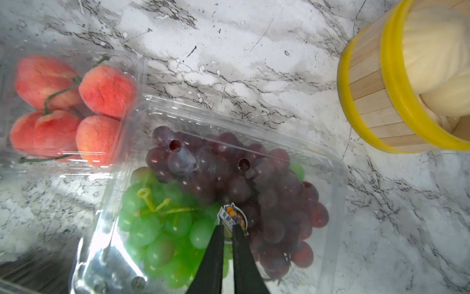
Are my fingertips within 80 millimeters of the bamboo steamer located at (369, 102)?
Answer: Nope.
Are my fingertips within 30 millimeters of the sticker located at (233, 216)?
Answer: Yep.
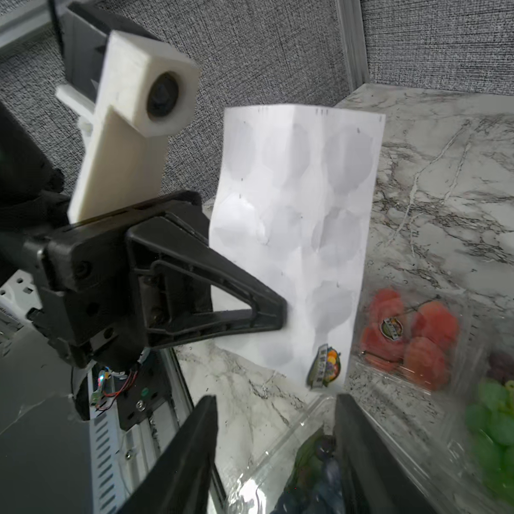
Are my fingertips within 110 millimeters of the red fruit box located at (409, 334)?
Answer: Nope.
